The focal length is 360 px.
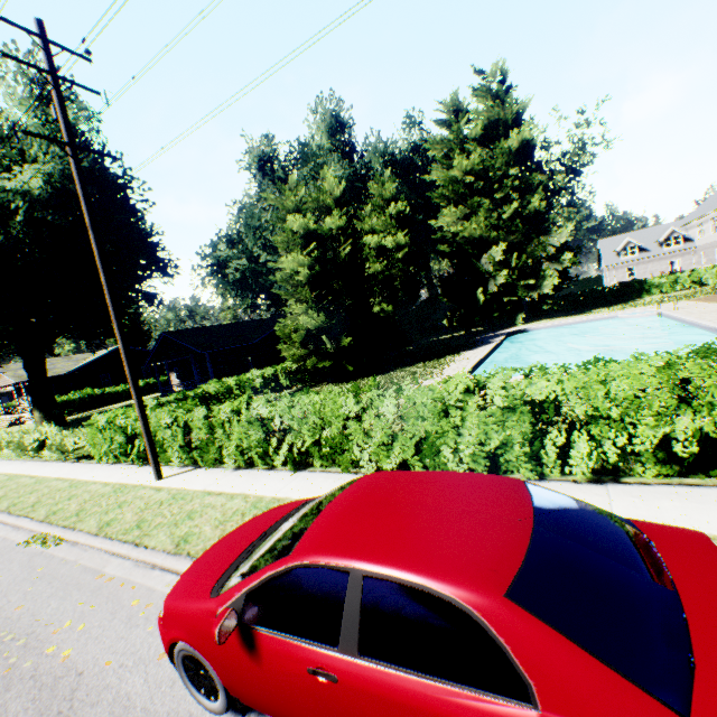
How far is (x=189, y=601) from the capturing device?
324 centimetres

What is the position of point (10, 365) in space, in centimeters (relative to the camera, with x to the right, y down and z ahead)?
(-3863, 81, 3981)

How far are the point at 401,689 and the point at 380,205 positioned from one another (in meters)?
34.8

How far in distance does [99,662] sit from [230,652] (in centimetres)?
256

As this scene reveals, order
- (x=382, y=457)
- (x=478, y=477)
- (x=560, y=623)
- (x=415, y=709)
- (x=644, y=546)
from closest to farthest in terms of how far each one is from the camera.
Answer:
(x=560, y=623) → (x=415, y=709) → (x=644, y=546) → (x=478, y=477) → (x=382, y=457)

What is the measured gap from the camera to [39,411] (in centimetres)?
2784

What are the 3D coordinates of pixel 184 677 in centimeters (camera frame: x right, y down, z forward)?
(-163, 298, 335)

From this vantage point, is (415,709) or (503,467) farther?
(503,467)

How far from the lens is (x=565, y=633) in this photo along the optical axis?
72.0 inches

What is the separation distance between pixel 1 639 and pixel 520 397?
8121mm

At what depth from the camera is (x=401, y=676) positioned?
2119 millimetres

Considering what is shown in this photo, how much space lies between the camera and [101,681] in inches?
150

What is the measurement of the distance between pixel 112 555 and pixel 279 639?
224 inches

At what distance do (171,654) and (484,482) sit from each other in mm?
3367

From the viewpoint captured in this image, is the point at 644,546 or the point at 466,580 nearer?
the point at 466,580

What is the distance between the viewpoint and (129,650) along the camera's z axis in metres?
4.17

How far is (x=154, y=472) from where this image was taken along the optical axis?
9.80 meters

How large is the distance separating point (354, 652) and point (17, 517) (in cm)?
1136

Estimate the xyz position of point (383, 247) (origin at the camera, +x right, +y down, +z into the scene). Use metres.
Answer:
(2.05, -9.09, 29.22)

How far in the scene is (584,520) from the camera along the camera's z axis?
261 cm

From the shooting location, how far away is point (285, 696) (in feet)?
8.49

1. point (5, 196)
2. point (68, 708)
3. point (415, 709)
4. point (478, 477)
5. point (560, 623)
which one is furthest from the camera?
point (5, 196)

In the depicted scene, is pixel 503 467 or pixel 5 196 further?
pixel 5 196
